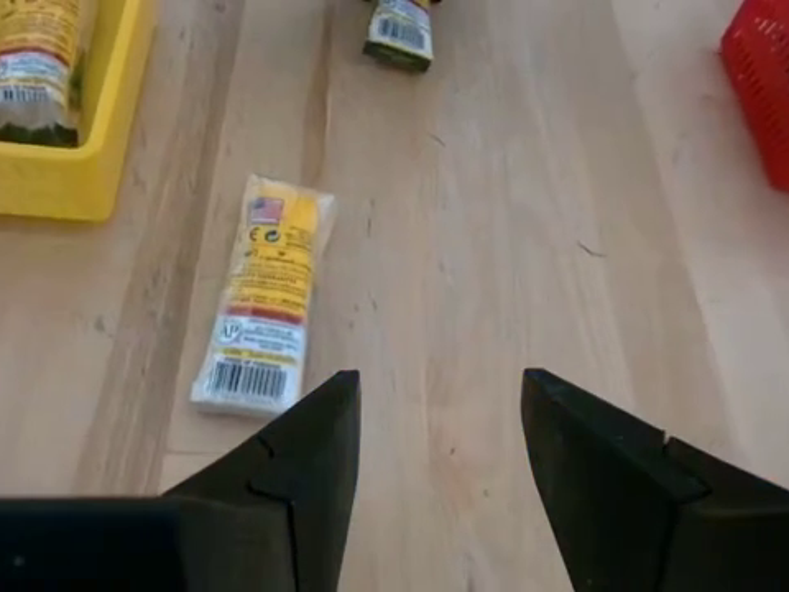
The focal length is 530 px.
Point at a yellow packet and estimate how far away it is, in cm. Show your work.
Position in the image: (249, 380)
Edge pixels: (224, 291), (307, 312)
Size in the image = sqrt((307 - 224)^2 + (312 - 291)^2) = 86 px
Real size ≈ 3.1 cm
Distance = focal length * real size / size in the image = 530 * 3.1 / 86 = 19.1 cm
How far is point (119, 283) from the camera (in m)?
0.20
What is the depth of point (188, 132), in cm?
24.1
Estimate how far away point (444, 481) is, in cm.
19.7
